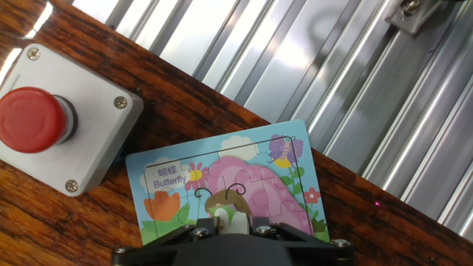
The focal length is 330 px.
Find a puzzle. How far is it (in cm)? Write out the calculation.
Pixel: (251, 183)
Edge pixels: (138, 215), (316, 179)
Apparent size = √((316 − 138)² + (215 − 179)²) = 182 px
Actual size ≈ 14.7 cm
Distance from the camera = focal length × actual size / apparent size = 330 × 14.7 / 182 = 26.7 cm
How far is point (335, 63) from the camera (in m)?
0.281
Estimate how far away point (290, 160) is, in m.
0.272
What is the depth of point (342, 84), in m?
0.281
